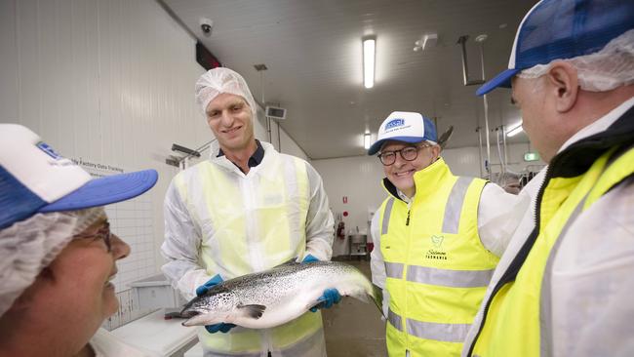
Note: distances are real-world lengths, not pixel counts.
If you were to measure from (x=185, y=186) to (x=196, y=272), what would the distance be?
46 centimetres

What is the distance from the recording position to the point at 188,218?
4.94 ft

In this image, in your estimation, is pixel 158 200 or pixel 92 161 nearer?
pixel 92 161

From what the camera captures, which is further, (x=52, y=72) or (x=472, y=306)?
(x=52, y=72)

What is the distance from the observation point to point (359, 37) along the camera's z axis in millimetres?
4016

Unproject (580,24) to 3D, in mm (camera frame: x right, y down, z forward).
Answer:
(622, -362, 653)

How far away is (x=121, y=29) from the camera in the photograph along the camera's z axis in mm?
2361

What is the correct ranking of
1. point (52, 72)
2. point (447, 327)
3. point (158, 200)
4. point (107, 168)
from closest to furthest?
point (447, 327) < point (52, 72) < point (107, 168) < point (158, 200)

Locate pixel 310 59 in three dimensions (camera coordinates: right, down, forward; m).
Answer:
(-0.10, -1.93, 4.48)

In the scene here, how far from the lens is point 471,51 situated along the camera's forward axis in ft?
14.9

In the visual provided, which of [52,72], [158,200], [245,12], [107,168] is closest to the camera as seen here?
[52,72]

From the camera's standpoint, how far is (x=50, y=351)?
22.1 inches

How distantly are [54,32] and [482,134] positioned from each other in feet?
36.8

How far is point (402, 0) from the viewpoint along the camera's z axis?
130 inches

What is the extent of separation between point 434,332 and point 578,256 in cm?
106

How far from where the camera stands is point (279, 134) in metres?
7.61

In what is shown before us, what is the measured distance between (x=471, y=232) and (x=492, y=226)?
0.10 meters

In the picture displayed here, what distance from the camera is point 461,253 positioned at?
140 centimetres

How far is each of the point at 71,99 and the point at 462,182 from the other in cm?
252

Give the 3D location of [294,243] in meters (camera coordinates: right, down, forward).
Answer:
(-0.12, 0.35, 1.50)

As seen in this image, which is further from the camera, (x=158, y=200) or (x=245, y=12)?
(x=245, y=12)

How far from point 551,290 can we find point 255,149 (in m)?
1.46

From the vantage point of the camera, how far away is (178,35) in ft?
10.8
